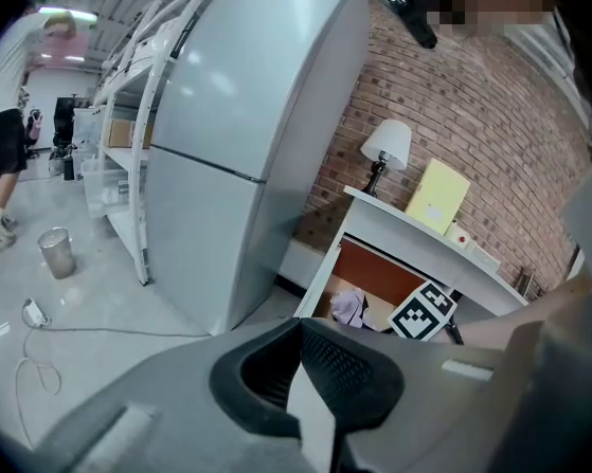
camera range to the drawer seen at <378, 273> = 36.9 cm.
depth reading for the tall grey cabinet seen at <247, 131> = 29.4 cm.
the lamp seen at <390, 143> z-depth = 52.8 cm.
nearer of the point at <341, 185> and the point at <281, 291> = The point at <341, 185>.
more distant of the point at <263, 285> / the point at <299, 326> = The point at <263, 285>.
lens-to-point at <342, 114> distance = 71.9 cm.
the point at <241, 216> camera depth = 35.2 cm.
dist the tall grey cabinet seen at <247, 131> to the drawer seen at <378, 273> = 44.6 cm.
